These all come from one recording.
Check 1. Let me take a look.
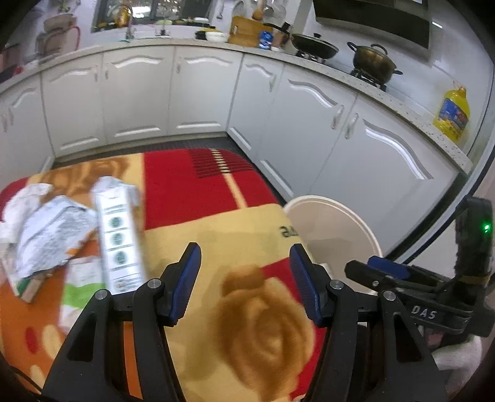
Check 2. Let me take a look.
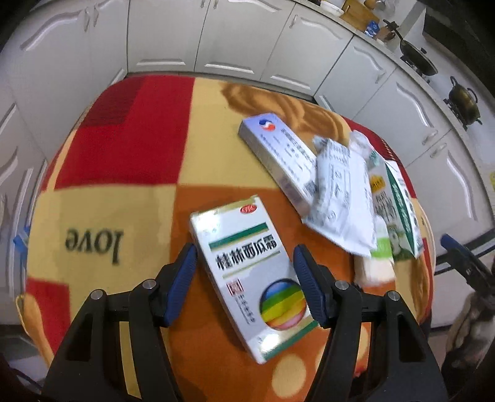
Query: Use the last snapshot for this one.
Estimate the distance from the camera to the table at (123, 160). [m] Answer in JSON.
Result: {"estimate_m": 0.139}
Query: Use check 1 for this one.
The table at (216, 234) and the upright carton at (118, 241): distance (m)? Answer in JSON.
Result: {"estimate_m": 0.111}
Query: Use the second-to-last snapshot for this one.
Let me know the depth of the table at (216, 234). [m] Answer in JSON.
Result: {"estimate_m": 0.214}
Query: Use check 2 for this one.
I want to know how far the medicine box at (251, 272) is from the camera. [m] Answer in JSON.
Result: {"estimate_m": 0.110}
